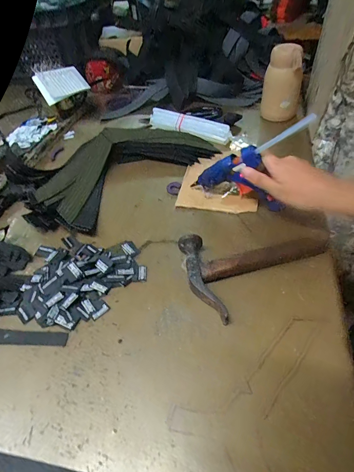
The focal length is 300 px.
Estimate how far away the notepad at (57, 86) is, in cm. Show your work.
Endpoints: (39, 91), (80, 73)
Actual size: about 9.8 cm
Size in pixels = sqrt((80 - 39)^2 + (91 - 73)^2) = 45 px
Distance = focal length * actual size / size in pixels = 300 * 9.8 / 45 = 65.3 cm
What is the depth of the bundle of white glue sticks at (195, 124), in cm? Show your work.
Endpoints: (150, 116), (232, 137)
Actual size: about 17.9 cm
Size in pixels = sqrt((232 - 150)^2 + (137 - 116)^2) = 85 px
Distance = focal length * actual size / size in pixels = 300 * 17.9 / 85 = 63.2 cm
